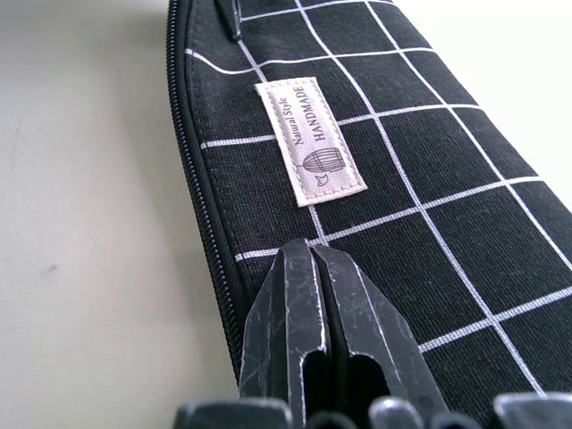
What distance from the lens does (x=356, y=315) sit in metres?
0.07

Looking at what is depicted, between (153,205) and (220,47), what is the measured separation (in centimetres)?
6.6

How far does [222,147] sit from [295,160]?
0.02 m

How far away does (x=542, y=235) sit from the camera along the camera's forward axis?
113 mm

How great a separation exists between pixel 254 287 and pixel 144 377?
1.65 inches

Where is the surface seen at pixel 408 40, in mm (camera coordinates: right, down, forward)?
(58, -80, 160)

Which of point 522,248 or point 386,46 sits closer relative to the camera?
point 522,248

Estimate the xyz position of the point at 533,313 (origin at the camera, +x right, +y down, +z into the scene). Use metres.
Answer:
(0.070, 0.028, 0.097)

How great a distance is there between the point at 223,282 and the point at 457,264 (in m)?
0.07

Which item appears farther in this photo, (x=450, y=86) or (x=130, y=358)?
(x=450, y=86)

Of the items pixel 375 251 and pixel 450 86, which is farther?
pixel 450 86

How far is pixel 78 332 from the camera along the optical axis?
10.2cm

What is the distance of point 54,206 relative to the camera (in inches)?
4.74

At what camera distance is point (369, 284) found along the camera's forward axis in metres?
0.07

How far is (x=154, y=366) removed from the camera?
0.326 ft

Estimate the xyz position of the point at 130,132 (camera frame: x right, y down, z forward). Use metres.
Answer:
(-0.058, -0.031, 0.135)

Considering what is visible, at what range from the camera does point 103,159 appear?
130mm

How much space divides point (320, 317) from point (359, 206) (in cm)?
5.5

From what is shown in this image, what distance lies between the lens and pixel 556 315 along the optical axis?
0.317 ft

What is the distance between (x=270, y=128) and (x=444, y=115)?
0.07 metres

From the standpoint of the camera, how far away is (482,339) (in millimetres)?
92
